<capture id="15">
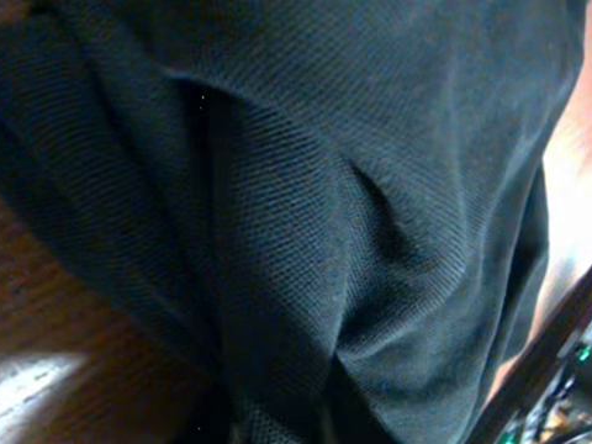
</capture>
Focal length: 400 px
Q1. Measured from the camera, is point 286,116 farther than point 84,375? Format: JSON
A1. {"estimate": false}

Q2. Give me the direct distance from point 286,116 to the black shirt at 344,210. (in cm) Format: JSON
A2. {"estimate_cm": 2.2}

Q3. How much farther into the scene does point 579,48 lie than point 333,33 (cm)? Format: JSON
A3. {"estimate_cm": 8.8}

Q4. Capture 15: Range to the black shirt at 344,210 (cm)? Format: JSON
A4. {"estimate_cm": 7.8}

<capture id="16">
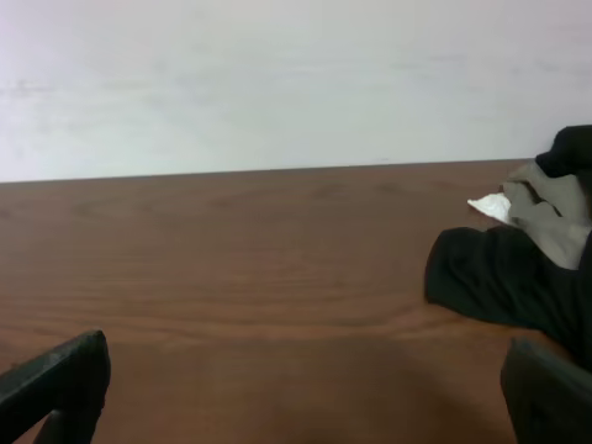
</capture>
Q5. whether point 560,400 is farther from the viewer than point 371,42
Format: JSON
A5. {"estimate": false}

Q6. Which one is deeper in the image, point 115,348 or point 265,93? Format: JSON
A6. {"estimate": "point 265,93"}

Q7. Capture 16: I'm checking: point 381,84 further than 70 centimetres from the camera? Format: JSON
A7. {"estimate": false}

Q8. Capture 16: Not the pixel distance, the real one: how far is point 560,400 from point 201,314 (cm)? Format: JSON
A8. {"estimate_cm": 31.3}

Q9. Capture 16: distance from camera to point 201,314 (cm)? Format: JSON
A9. {"estimate_cm": 35.3}

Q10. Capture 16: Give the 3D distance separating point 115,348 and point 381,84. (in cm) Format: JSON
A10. {"estimate_cm": 44.2}

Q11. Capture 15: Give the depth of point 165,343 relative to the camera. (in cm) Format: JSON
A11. {"estimate_cm": 9.0}

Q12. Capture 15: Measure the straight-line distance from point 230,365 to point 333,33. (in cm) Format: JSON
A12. {"estimate_cm": 6.3}

